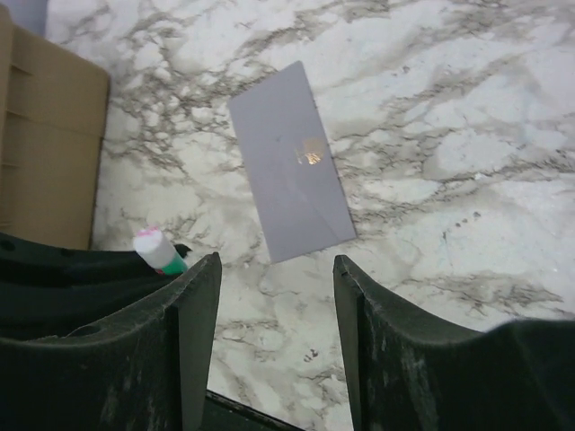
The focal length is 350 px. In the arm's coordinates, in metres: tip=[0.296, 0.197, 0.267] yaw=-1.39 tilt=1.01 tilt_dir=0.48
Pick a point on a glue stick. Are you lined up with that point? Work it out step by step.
Glue stick: at (153, 246)
Spot straight below the gripper: (387, 251)
Offset right in the image: about -0.102 m
Offset up in the image: about 0.008 m
Image right, in the arm's axes = (cos(yaw), sin(yaw)) = (cos(-1.39), sin(-1.39)) = (0.180, -0.984)
Image up, in the arm's axes = (-sin(yaw), cos(yaw)) = (0.984, 0.180)
Move = offset right * image right + offset up * image up = -0.102 * (0.180, -0.984) + 0.008 * (0.984, 0.180) = (-0.010, 0.102) m
New position = tip + move = (0.296, 0.197) + (-0.010, 0.102) = (0.286, 0.299) m
Length of the move = sqrt((-0.010)^2 + 0.102^2) = 0.102 m
Lined up (within 0.02 m)? 0.102 >= 0.02, so no
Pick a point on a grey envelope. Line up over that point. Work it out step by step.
Grey envelope: at (292, 174)
Spot straight below the gripper: (387, 251)
Offset right in the image: about -0.106 m
Offset up in the image: about 0.092 m
Image right, in the arm's axes = (cos(yaw), sin(yaw)) = (cos(-1.39), sin(-1.39)) = (0.180, -0.984)
Image up, in the arm's axes = (-sin(yaw), cos(yaw)) = (0.984, 0.180)
Move = offset right * image right + offset up * image up = -0.106 * (0.180, -0.984) + 0.092 * (0.984, 0.180) = (0.071, 0.121) m
New position = tip + move = (0.296, 0.197) + (0.071, 0.121) = (0.367, 0.318) m
Length of the move = sqrt(0.071^2 + 0.121^2) = 0.140 m
Lined up before the move (within 0.02 m)? 0.140 >= 0.02, so no
